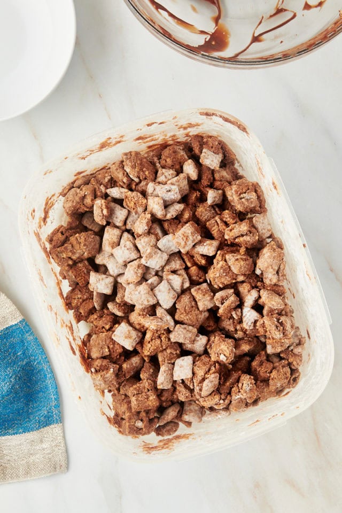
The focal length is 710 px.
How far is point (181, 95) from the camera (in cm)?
60.4
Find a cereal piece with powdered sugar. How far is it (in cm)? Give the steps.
Location: (271, 264)
Edges: (270, 242), (272, 284)
Size in pixels = sqrt((272 - 270)**2 + (284 - 242)**2) = 42 px
True size ~ 3.1 cm
Depth = focal length * true size / size in pixels = 710 * 3.1 / 42 = 52.4 cm
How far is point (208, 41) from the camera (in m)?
0.39
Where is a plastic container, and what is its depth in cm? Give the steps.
Location: (70, 333)
Edges: (96, 135), (257, 435)
Size in pixels = sqrt((257 - 96)**2 + (435 - 135)**2) = 340 px
True size ~ 26.6 cm
Depth = focal length * true size / size in pixels = 710 * 26.6 / 340 = 55.5 cm
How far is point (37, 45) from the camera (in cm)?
60.5
